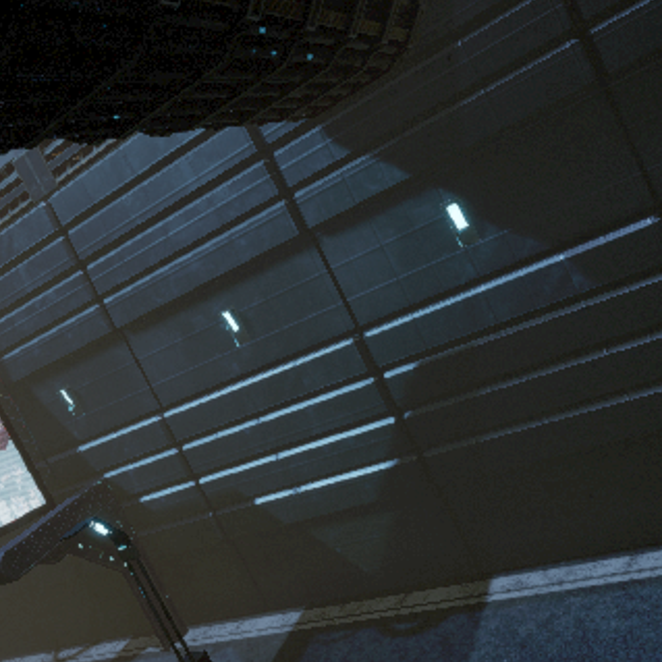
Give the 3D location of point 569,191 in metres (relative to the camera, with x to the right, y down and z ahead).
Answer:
(4.11, -2.43, 11.49)

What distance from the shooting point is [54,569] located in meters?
20.4

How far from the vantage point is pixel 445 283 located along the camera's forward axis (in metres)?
12.9

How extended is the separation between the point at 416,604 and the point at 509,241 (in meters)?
8.22

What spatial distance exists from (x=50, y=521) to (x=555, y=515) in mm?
11791

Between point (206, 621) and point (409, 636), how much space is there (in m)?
7.28

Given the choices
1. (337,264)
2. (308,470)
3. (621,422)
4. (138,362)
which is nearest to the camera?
(621,422)

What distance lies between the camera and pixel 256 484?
16.1 m

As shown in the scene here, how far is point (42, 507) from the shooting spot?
739 inches

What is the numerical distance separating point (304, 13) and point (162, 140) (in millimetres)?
7617

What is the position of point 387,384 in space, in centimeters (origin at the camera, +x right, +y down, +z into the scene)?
(114, 109, 1393)

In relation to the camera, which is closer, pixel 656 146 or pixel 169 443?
pixel 656 146

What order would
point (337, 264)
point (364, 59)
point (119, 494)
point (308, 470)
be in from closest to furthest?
point (364, 59) < point (337, 264) < point (308, 470) < point (119, 494)

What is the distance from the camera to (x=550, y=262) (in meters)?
11.8

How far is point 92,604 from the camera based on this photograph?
810 inches

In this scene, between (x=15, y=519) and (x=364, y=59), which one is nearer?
(x=364, y=59)

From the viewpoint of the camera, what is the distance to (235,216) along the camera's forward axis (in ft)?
45.8

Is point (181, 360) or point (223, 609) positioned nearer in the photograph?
point (181, 360)

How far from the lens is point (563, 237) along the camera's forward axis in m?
11.8

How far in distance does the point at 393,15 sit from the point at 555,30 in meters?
2.92

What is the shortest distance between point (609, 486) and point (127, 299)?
1124cm

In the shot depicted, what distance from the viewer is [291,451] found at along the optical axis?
609 inches

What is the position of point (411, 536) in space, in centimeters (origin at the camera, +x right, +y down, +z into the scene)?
(178, 455, 1513)
